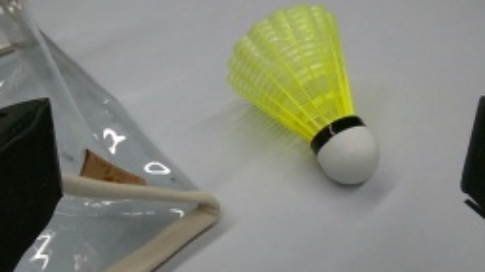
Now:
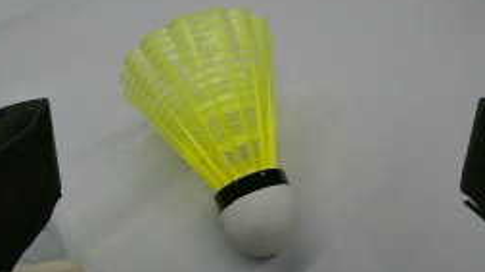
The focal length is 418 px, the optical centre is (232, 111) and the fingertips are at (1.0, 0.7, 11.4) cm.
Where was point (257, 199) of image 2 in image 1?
[345, 137]
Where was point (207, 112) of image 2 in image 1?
[303, 76]
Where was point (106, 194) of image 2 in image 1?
[217, 155]
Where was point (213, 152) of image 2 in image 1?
[309, 106]
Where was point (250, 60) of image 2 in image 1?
[329, 41]
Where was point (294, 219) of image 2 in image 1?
[375, 151]
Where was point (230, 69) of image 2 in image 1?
[317, 46]
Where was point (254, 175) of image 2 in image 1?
[340, 120]
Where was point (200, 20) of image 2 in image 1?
[292, 12]
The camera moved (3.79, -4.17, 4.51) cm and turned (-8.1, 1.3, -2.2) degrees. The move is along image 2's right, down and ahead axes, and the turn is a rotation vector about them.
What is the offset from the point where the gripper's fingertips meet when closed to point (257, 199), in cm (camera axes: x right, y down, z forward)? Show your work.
In image 1: (345, 137)
Lens distortion: small
Without the rotation = (345, 137) rotated by (8.1, -1.3, 2.2) degrees = (335, 82)
Parallax in y = 82 - 199 = -117 px
Pixels from centre = 82 - 111 = -29 px
Depth = (focal length * move down - pixels from centre * move ahead) / parallax = (418 * (-4.17) - (-29) * 4.51) / (-117) = (-1743.06 - (-130.79)) / (-117) = -1612.27 / (-117) = 13.8 cm
Right of the camera = (x - centre x) * depth / focal length = (257 - 232) * 13.8 / 418 = 0.8 cm
Down from the camera = (y - centre y) * depth / focal length = (199 - 111) * 13.8 / 418 = 2.9 cm
Offset = (right, down, depth) - fingertips = (0.8, 2.9, 13.8) - (1.0, 0.7, 11.4) = (-0.2, 2.2, 2.4) cm
Would closing now pinch that exact spot? no
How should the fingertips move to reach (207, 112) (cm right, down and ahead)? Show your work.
In image 1: (303, 76)
Lens distortion: small
Without the rotation = (303, 76) rotated by (8.1, -1.3, 2.2) degrees = (297, 18)
Parallax in y = 18 - 112 = -94 px
Pixels from centre = 18 - 111 = -93 px
Depth = (focal length * move down - pixels from centre * move ahead) / parallax = (418 * (-4.17) - (-93) * 4.51) / (-94) = (-1743.06 - (-419.43)) / (-94) = -1323.63 / (-94) = 14.1 cm
Right of the camera = (x - centre x) * depth / focal length = (207 - 232) * 14.1 / 418 = -0.8 cm
Down from the camera = (y - centre y) * depth / focal length = (112 - 111) * 14.1 / 418 = 0.0 cm
Offset = (right, down, depth) - fingertips = (-0.8, 0.0, 14.1) - (1.0, 0.7, 11.4) = (-1.8, -0.7, 2.7) cm
Would closing now pinch that exact spot? no
